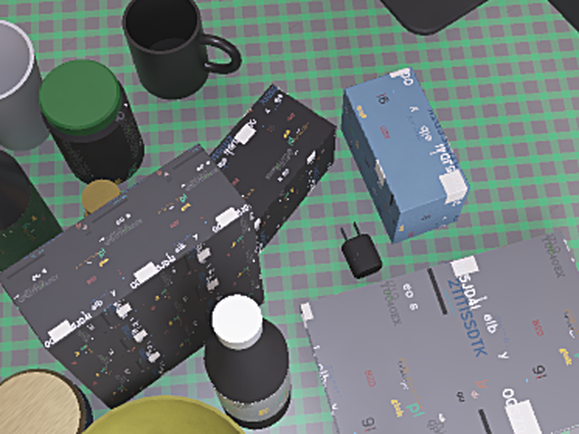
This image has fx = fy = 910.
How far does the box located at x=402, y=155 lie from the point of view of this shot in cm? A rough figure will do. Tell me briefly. Depth: 77 cm.
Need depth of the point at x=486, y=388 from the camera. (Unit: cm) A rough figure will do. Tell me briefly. Roughly 74 cm.
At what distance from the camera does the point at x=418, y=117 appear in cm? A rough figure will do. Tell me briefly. About 78 cm.
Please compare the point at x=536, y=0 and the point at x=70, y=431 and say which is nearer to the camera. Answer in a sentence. The nearer one is the point at x=70, y=431.
